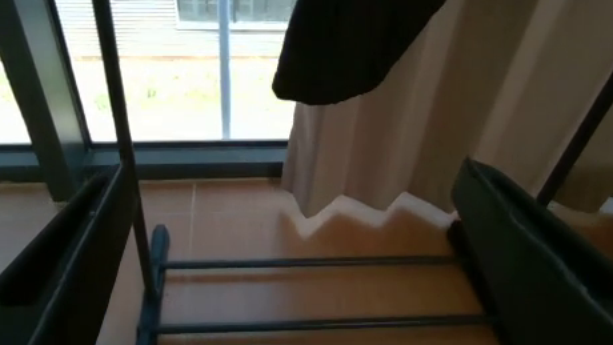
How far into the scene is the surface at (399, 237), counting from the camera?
46.1 inches
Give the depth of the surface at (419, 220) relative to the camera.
48.6 inches
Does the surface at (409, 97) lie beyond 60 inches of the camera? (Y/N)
N
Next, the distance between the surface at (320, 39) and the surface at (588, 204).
45.2 inches
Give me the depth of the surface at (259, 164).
49.3 inches
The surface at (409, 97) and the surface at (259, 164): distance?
18.7 inches
